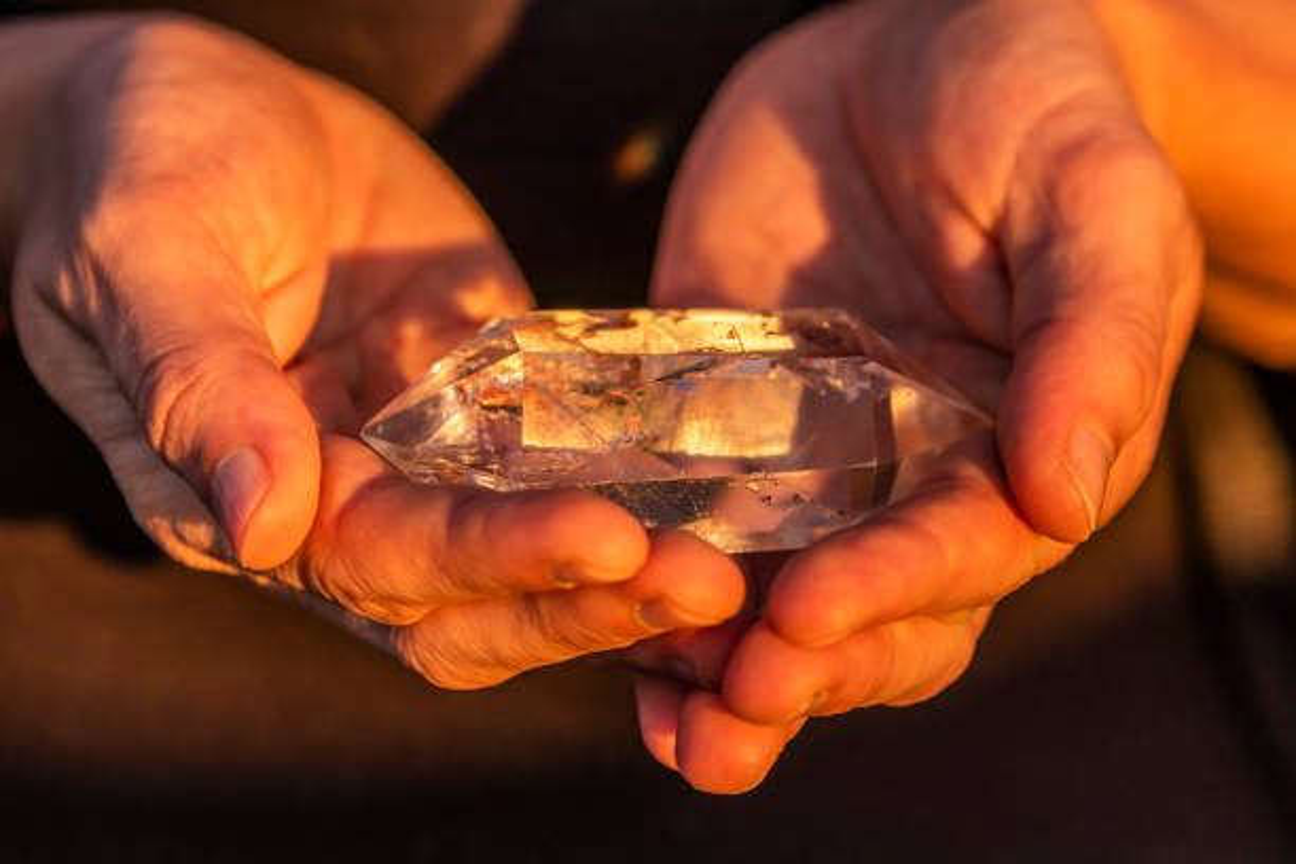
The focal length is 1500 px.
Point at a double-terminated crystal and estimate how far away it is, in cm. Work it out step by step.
Position in the image: (685, 416)
Opposite edges: (388, 407), (985, 424)
Size in the image = √((985 - 388)² + (424 - 407)²) = 597 px
True size ≈ 10.0 cm
Distance = focal length × true size / size in the image = 1500 × 10.0 / 597 = 25.1 cm
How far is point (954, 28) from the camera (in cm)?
29.2
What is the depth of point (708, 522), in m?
0.244
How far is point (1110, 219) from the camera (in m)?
0.247
